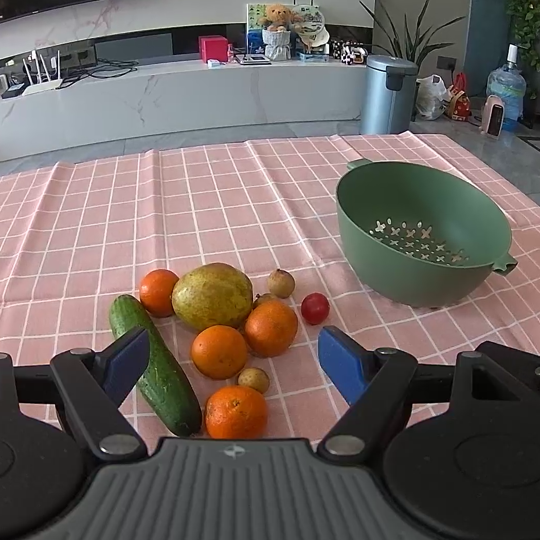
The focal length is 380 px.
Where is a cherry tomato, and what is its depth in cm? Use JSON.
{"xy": [316, 305], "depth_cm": 33.6}
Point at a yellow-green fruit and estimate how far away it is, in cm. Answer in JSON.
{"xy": [210, 295], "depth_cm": 30.1}
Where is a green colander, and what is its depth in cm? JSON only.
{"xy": [421, 235], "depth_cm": 44.1}
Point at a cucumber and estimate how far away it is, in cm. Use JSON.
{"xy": [164, 386], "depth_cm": 25.8}
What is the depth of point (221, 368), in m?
0.282
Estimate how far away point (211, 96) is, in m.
1.713
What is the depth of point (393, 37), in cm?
185.0
